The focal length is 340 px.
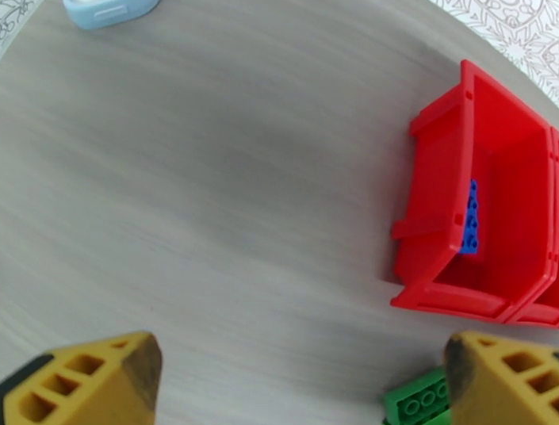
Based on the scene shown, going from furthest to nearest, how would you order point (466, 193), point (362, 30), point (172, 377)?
point (362, 30), point (172, 377), point (466, 193)

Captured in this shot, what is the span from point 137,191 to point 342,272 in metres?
0.15

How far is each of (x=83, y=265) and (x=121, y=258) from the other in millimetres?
31

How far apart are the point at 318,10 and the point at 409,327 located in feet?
0.95

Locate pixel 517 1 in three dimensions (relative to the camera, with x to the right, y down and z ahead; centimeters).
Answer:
(29.1, -25.8, 25.4)

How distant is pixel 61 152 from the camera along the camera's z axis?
0.660 ft

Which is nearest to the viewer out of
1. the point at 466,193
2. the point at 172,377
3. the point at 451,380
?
the point at 451,380

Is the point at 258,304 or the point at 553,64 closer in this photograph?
the point at 258,304

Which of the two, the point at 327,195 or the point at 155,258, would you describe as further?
the point at 327,195

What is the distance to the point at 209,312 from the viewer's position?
0.21 meters

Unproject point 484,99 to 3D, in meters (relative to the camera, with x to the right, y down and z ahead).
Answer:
(0.165, -0.090, 0.217)

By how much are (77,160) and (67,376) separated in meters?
0.19

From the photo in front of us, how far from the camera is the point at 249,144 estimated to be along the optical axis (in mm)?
234

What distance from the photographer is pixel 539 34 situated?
10.93 inches

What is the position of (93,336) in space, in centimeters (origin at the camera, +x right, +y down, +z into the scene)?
(-13.0, 8.7, 18.9)

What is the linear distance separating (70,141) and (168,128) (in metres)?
0.08

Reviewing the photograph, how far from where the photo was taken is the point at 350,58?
266 millimetres

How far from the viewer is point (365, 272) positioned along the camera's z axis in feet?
0.78

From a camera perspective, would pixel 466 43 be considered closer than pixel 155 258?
No

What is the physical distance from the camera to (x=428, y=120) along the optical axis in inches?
9.24

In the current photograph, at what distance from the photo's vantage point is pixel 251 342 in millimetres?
213

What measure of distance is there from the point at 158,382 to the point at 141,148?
16.9 centimetres

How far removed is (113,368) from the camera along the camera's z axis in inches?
2.69
